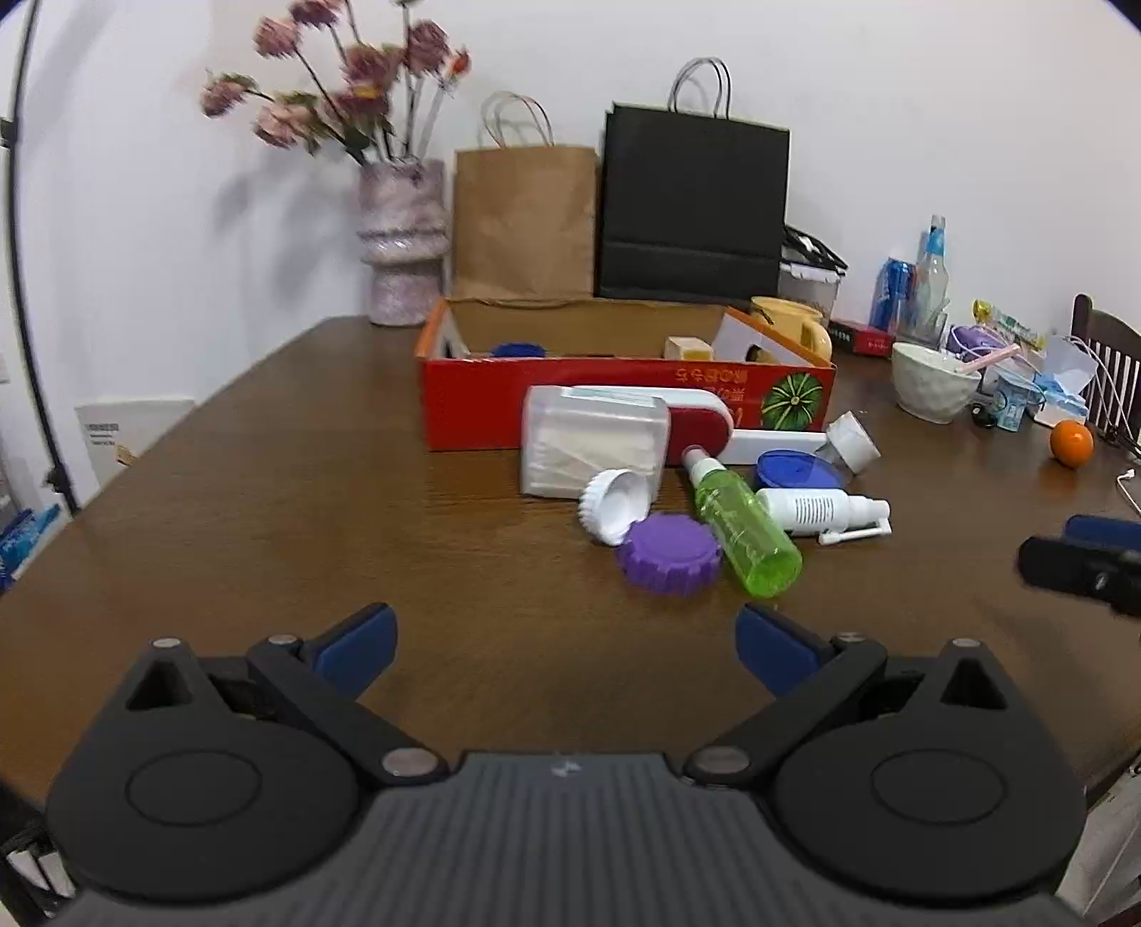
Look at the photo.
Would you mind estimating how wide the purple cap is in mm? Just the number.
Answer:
53
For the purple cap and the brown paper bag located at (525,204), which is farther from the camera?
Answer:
brown paper bag
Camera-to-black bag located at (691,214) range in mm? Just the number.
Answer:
640
